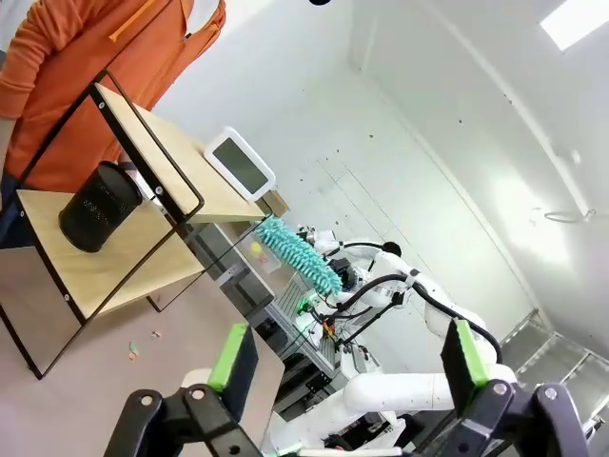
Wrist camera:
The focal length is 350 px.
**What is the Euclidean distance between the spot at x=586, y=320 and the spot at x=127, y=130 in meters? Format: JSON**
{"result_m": 3.57}

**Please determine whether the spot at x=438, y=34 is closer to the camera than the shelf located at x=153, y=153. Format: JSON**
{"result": false}

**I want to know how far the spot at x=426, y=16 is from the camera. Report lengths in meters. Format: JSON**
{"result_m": 1.90}

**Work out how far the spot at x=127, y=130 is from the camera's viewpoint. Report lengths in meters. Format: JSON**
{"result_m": 0.31}

